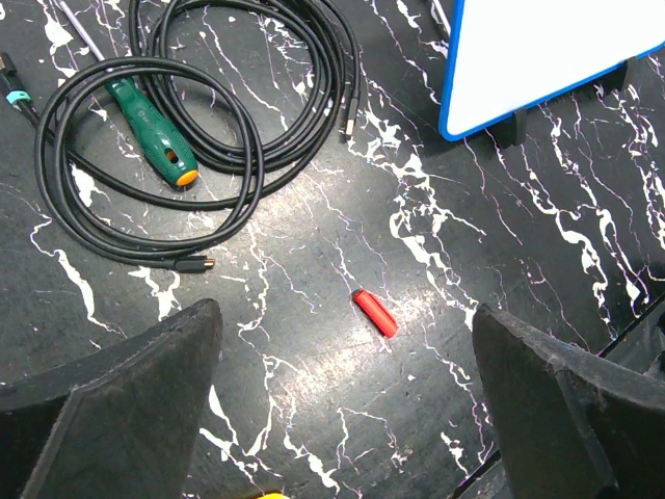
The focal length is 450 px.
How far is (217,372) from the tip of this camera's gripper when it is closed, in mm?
201

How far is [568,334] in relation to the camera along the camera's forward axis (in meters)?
0.401

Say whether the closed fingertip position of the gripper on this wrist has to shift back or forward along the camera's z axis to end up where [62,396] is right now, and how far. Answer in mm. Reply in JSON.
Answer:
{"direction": "back", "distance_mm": 76}

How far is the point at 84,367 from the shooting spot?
90 millimetres

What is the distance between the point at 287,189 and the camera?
1.144 feet

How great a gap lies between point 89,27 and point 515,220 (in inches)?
14.63

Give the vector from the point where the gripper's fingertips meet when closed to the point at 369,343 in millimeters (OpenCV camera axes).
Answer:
(25, 54, 201)

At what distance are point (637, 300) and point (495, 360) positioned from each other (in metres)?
0.398

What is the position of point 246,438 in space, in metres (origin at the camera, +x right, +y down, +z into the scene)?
(-0.060, 0.133, 0.318)

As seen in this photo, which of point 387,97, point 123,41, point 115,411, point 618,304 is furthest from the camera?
point 618,304

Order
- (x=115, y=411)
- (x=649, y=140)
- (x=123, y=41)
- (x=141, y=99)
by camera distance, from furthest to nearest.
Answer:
(x=649, y=140)
(x=123, y=41)
(x=141, y=99)
(x=115, y=411)

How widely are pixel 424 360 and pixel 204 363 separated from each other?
0.259 metres

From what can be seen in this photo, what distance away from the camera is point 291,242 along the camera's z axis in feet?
1.129

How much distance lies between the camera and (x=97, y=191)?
314 millimetres

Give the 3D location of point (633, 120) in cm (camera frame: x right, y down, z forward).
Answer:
(31.7, -13.6, 45.6)

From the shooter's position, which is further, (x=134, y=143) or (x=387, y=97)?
(x=387, y=97)

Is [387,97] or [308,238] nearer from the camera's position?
[308,238]

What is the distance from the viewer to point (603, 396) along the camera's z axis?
0.071 metres

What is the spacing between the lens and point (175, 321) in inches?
4.77

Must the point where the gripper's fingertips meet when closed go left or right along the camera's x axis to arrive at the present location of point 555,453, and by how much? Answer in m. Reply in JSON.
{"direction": "right", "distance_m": 0.040}

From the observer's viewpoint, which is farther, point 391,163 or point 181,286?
point 391,163

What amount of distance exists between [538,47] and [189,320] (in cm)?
34.3

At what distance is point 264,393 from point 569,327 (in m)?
0.280

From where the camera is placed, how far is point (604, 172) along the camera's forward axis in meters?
0.436

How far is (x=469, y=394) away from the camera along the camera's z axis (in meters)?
0.367

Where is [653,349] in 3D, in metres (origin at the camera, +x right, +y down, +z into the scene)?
(0.317, 0.099, 0.425)
